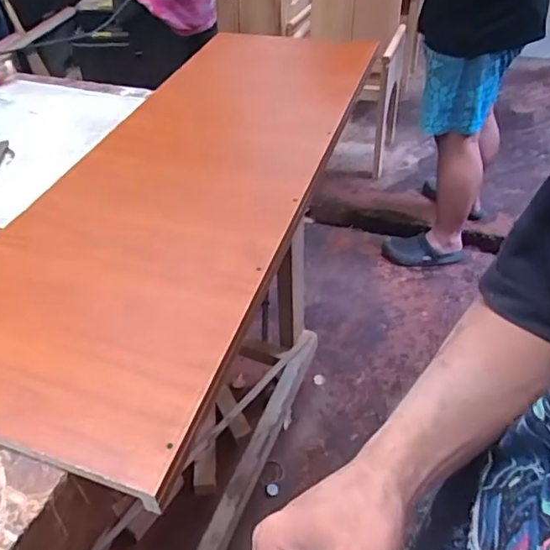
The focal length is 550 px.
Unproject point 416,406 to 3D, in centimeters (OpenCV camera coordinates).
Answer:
(9.4, 8.8, 38.3)

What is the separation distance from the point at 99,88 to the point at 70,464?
949 mm

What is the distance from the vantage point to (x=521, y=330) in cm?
41.0

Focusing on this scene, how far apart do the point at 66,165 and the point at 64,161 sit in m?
0.011

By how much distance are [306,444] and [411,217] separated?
118.3cm

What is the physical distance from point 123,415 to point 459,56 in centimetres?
143.4

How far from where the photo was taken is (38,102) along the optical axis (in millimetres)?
1149

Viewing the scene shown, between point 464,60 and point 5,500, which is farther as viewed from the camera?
point 464,60

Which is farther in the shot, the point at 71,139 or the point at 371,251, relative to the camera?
the point at 371,251

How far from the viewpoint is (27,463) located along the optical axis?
552 millimetres

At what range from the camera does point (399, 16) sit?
2549 millimetres

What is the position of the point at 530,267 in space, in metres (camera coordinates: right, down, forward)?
(0.179, -0.006, 0.402)

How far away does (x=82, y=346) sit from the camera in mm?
636

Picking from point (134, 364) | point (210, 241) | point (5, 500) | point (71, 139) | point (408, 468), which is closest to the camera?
point (408, 468)

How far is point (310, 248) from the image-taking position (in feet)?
6.541

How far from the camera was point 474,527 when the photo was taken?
1.388ft

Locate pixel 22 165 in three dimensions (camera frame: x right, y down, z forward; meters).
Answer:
(-0.480, -0.209, 0.990)

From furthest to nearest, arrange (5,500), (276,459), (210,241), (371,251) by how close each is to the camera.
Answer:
(371,251)
(276,459)
(210,241)
(5,500)

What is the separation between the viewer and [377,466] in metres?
0.353

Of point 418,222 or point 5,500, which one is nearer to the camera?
point 5,500

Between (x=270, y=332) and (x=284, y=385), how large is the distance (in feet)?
0.460

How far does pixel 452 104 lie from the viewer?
1672 millimetres

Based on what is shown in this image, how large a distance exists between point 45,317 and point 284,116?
0.579 meters
